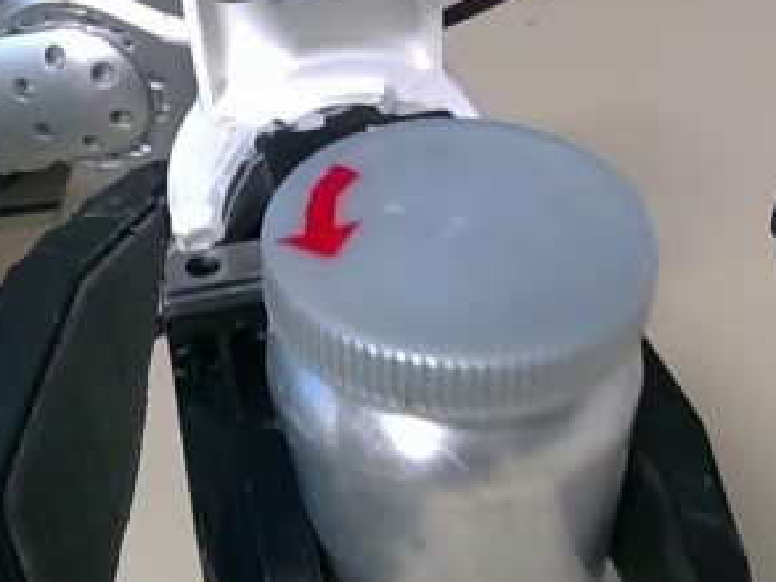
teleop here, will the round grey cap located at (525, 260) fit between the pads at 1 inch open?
no
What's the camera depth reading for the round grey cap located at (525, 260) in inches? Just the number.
5.3
